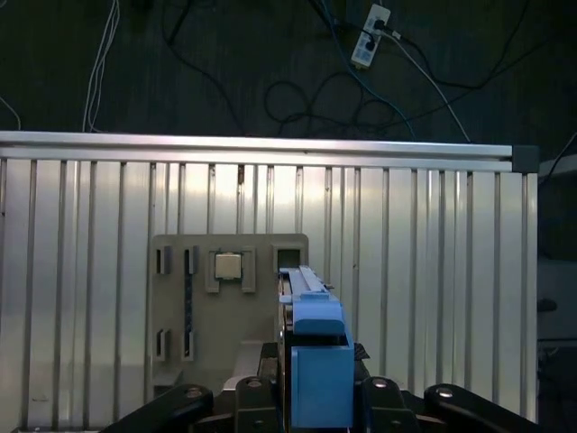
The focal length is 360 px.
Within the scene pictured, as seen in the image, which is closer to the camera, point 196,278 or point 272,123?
point 196,278

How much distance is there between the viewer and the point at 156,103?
132.0cm

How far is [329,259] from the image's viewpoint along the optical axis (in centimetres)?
49.0

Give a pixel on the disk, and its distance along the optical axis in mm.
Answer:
(311, 362), 123 mm

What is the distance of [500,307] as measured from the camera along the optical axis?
1.619ft

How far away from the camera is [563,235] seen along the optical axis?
1.34m

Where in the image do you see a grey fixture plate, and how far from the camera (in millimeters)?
(270,298), 475 millimeters

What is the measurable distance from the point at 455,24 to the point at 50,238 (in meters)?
1.54

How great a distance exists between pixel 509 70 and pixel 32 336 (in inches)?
66.53

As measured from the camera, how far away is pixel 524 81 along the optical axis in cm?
138.4

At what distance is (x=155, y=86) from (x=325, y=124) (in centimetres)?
65.1

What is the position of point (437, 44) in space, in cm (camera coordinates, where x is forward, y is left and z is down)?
(136.8, -58.2, -68.5)

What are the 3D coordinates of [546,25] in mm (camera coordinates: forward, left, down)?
(1395, -1024, -774)

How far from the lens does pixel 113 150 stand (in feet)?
1.58

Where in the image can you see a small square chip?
(227,265)

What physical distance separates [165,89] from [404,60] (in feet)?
2.99

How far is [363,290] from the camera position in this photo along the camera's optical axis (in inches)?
19.23

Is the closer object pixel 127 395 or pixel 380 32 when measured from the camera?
pixel 127 395

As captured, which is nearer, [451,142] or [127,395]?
[127,395]

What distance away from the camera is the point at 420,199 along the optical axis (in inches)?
19.49
